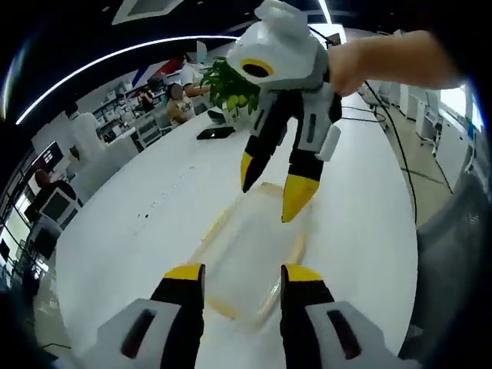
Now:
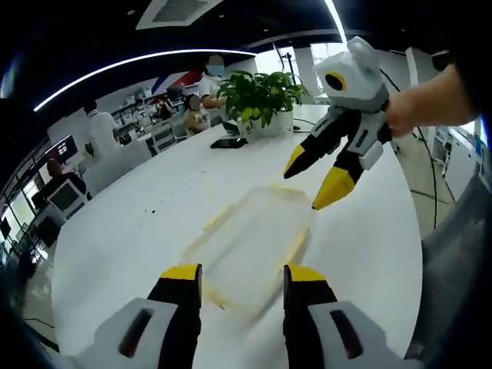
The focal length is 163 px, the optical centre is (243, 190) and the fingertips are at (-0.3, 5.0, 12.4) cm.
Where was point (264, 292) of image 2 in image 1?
[266, 299]
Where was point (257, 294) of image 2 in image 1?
[261, 302]
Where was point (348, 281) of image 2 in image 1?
[347, 281]
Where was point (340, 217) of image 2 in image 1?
[336, 213]
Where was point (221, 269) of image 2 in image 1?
[223, 278]
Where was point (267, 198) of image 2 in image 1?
[261, 198]
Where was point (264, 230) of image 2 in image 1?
[261, 232]
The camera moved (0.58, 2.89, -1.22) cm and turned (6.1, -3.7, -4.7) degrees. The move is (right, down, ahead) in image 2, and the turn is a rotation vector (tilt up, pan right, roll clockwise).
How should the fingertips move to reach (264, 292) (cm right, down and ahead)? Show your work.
Match in image 1: (266, 299)
Lens distortion: too large to triangulate
Depth ~ 18.0 cm
Right of the camera ~ 2.7 cm
Down from the camera ~ 13.2 cm
From the fingertips = (right, down, depth) - fingertips = (2.7, 13.2, 18.0) - (-0.3, 5.0, 12.4) = (3.0, 8.2, 5.6) cm
Between the fingers? no
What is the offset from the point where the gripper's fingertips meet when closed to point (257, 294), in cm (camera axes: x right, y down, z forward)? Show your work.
Match in image 1: (261, 302)
Lens distortion: too large to triangulate
Depth ~ 17.9 cm
Right of the camera ~ 1.9 cm
Down from the camera ~ 13.5 cm
From the fingertips = (right, down, depth) - fingertips = (1.9, 13.5, 17.9) - (-0.3, 5.0, 12.4) = (2.2, 8.5, 5.5) cm
Between the fingers? no
